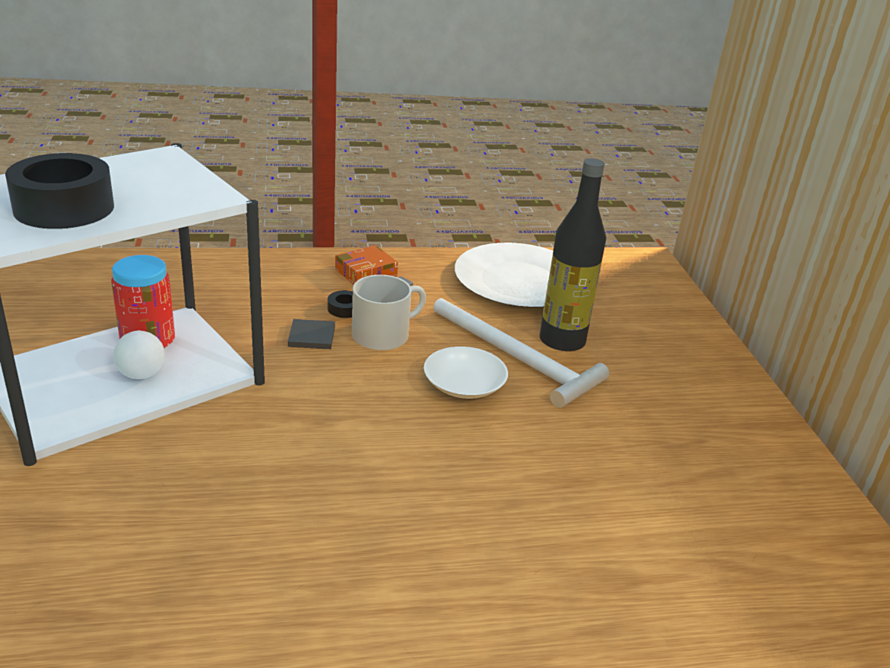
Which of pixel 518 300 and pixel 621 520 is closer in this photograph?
pixel 621 520

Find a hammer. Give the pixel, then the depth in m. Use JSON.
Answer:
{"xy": [528, 355], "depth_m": 1.333}

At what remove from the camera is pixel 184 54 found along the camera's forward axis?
4.47 meters

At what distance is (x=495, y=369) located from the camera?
1304mm

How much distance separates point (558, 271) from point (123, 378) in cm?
64.7

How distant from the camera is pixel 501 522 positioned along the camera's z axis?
1057 millimetres

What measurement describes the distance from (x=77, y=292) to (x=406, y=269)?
1.810 ft

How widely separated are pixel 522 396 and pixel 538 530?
26.9 centimetres

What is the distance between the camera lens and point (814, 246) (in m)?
1.29

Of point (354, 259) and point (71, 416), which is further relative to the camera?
point (354, 259)

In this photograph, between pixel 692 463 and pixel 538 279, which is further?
pixel 538 279

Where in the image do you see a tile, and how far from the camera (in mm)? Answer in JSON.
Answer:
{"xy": [311, 334], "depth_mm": 1355}

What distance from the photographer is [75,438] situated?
110.5 centimetres

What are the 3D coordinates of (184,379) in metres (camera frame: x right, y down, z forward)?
(-0.364, 0.064, 1.226)

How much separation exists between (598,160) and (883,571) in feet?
2.13

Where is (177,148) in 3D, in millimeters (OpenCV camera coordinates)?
(-377, -261, 1238)

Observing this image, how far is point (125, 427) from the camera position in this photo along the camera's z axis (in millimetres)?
1146

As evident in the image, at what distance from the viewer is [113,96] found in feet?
14.15

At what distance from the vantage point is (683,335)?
145.9 cm
